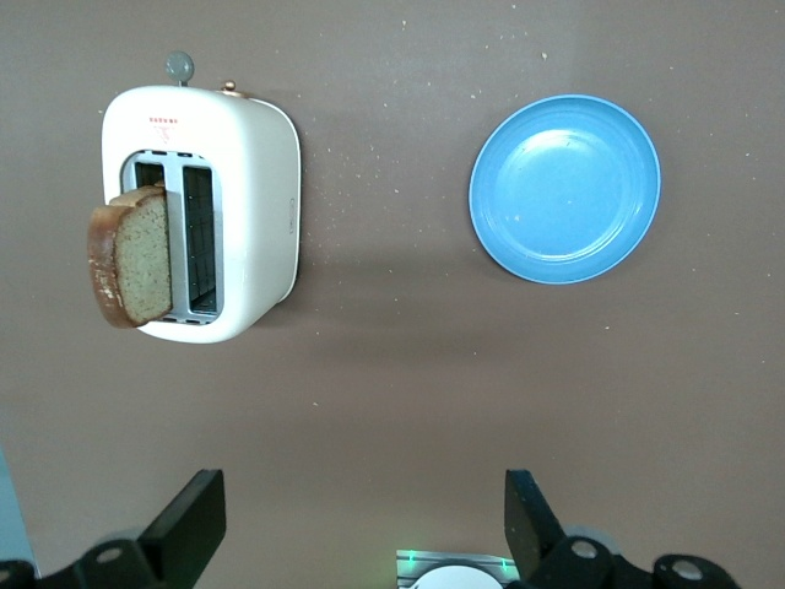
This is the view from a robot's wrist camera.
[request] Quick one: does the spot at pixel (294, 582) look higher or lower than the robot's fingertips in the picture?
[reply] Lower.
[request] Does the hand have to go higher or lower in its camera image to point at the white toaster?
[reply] Up.
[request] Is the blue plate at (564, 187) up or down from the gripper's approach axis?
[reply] Up.
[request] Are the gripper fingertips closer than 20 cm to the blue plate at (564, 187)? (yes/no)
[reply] No.
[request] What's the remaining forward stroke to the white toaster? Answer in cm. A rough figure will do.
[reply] 26 cm.
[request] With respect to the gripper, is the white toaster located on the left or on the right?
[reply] Left.
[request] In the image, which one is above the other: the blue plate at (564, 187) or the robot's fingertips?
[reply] The blue plate at (564, 187).
